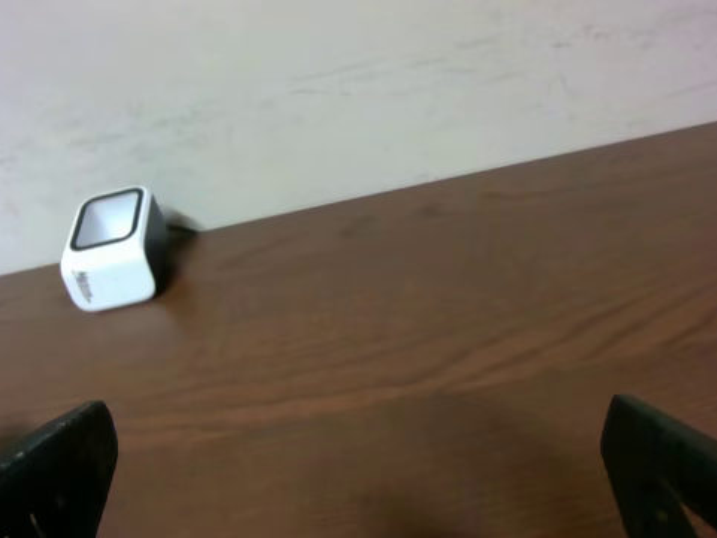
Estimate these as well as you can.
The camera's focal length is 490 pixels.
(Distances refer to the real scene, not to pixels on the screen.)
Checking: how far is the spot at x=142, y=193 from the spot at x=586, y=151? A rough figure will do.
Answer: 53 centimeters.
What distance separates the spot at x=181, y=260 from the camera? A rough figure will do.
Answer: 56 centimeters.
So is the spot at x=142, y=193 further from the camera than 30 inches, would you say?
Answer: No.
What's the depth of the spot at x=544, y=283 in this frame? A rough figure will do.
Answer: 40 centimeters.
